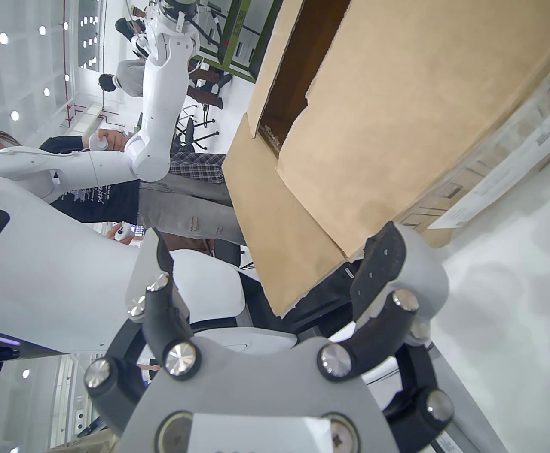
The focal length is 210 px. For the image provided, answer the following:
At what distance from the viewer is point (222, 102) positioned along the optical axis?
116.00 inches

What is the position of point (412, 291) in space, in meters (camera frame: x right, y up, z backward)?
(0.051, -0.026, -0.070)

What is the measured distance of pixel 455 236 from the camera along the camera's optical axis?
22.1cm

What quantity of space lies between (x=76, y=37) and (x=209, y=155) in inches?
259.37

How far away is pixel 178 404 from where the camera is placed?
0.047 metres

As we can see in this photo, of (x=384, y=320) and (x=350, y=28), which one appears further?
(x=350, y=28)

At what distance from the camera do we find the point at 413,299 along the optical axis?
6.6 cm

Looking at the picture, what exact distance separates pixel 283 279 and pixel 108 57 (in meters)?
6.834

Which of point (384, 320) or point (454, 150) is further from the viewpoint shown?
point (454, 150)

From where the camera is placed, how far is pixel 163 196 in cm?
80.6

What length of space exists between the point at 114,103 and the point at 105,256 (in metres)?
6.318

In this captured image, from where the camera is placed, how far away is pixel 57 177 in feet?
1.458

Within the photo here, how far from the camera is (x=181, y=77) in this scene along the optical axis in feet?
1.439

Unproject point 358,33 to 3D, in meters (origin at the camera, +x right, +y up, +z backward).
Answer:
(0.067, 0.138, -0.142)

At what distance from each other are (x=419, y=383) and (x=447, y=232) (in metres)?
0.181

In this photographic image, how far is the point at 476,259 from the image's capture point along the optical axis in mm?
203

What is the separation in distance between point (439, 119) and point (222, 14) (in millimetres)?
2123

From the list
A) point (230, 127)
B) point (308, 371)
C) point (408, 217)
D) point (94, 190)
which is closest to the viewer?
point (308, 371)

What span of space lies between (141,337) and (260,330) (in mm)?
544

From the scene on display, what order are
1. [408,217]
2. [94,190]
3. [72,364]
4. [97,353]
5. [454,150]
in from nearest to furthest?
[454,150] → [408,217] → [97,353] → [94,190] → [72,364]

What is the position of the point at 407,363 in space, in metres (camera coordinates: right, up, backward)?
(0.049, -0.050, -0.067)

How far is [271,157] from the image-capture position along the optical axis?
25.9cm

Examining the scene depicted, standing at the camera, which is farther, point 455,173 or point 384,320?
point 455,173
